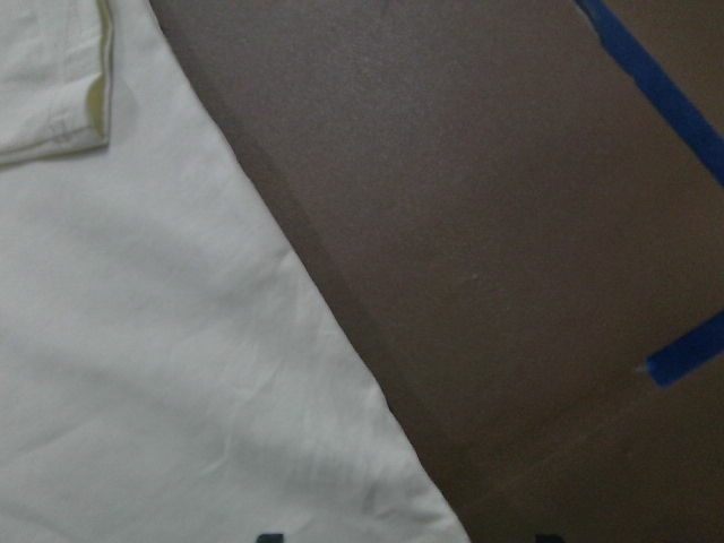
- Tell me the distance from the camera to the surface at (240, 505). In millimeters, please.
= 179
- Can you tell how far the surface at (407, 346) is from the camera (millimeters)?
= 179
- Which one is farther, camera-wise: the surface at (661, 523) or the surface at (178, 343)?
= surface at (178, 343)
